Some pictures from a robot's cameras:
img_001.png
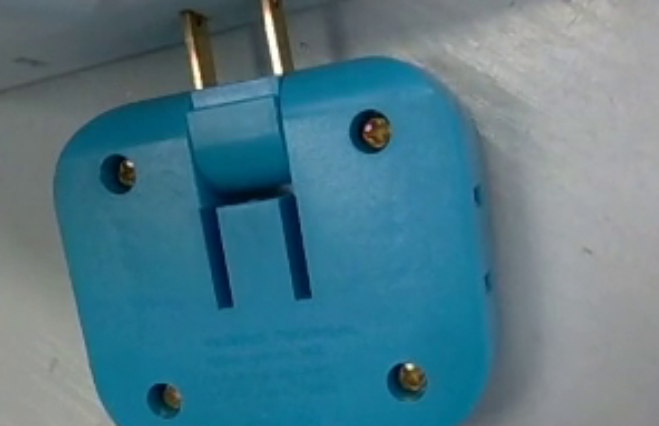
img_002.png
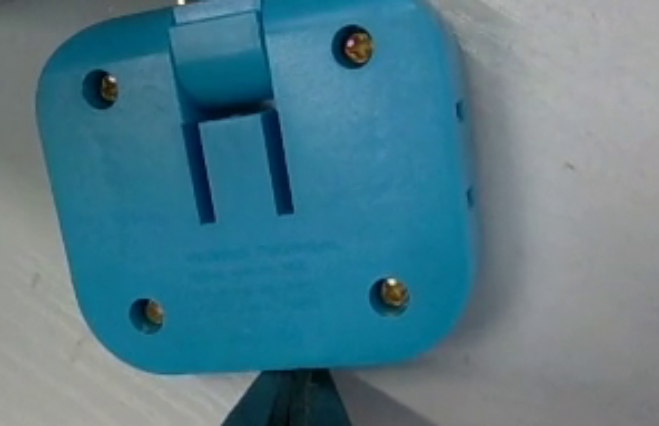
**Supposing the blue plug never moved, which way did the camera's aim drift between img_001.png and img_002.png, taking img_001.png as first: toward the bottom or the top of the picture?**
the bottom

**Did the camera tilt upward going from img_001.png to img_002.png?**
no

